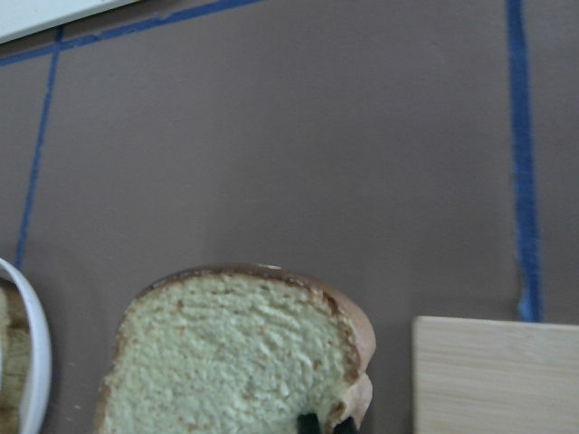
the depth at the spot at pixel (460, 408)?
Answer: About 19.7 centimetres from the camera.
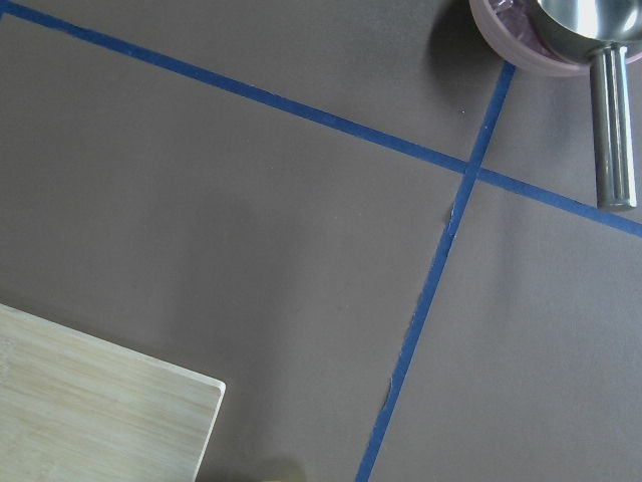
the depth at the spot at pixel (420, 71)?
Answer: About 37.2 centimetres from the camera.
